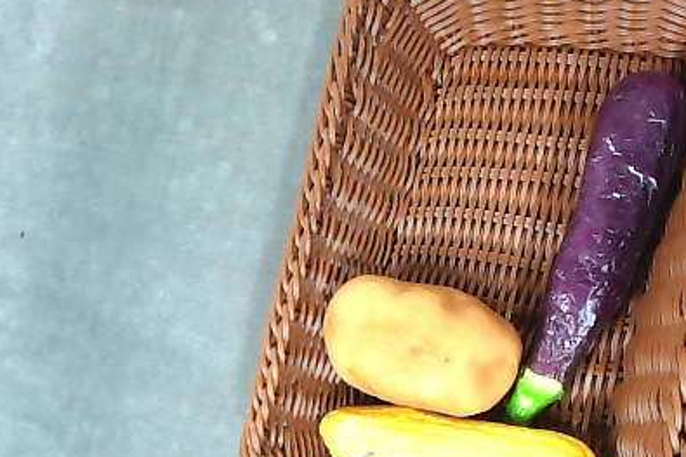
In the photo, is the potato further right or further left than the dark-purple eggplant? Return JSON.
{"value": "left"}
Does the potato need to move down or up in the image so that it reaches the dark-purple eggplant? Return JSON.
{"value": "up"}
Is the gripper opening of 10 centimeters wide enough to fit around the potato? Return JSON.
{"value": true}
